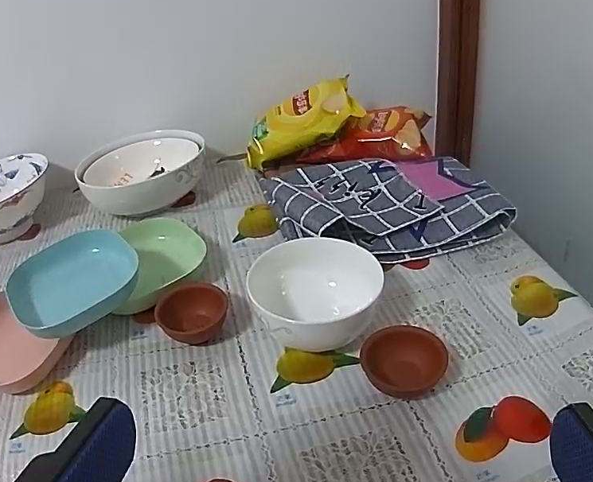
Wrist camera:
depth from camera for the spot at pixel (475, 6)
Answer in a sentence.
In this image, the depth of the spot at pixel (475, 6) is roughly 72.1 centimeters.
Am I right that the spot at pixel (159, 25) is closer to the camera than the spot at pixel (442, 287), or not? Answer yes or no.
no
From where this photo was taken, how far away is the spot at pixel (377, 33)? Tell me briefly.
The depth of the spot at pixel (377, 33) is 77.3 centimeters.
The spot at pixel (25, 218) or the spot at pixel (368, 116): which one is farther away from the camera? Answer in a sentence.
Between the spot at pixel (25, 218) and the spot at pixel (368, 116), the greater distance from the camera belongs to the spot at pixel (368, 116).
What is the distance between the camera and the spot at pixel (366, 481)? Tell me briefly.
The depth of the spot at pixel (366, 481) is 32.3 centimeters.
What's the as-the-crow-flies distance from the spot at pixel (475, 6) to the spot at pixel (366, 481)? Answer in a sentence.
Between the spot at pixel (475, 6) and the spot at pixel (366, 481), the distance is 74.0 centimeters.
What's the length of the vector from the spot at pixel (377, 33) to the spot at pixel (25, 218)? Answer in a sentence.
The distance from the spot at pixel (377, 33) to the spot at pixel (25, 218) is 62.9 centimeters.
